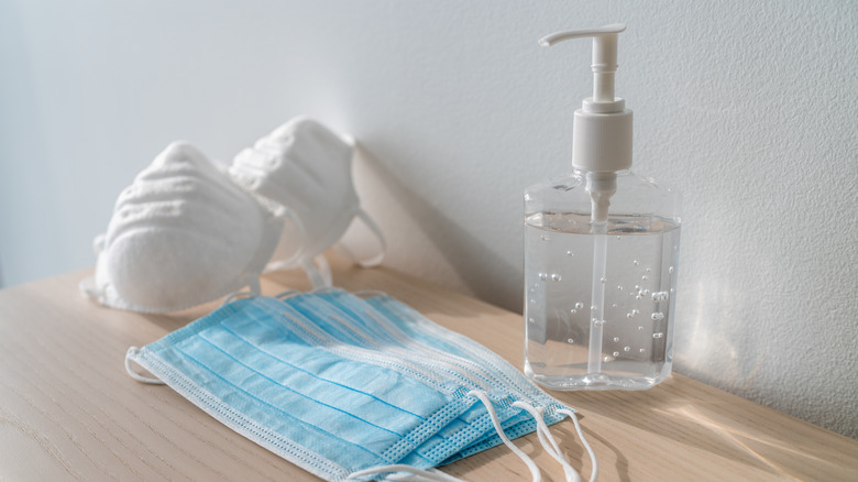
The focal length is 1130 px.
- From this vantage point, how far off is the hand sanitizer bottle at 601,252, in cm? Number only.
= 50.9
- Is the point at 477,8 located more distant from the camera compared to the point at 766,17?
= yes
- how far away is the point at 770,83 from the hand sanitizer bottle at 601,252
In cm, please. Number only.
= 10.4
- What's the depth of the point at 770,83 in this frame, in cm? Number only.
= 49.1
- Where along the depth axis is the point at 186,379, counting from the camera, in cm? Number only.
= 53.2
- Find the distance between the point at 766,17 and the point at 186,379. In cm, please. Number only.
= 31.0
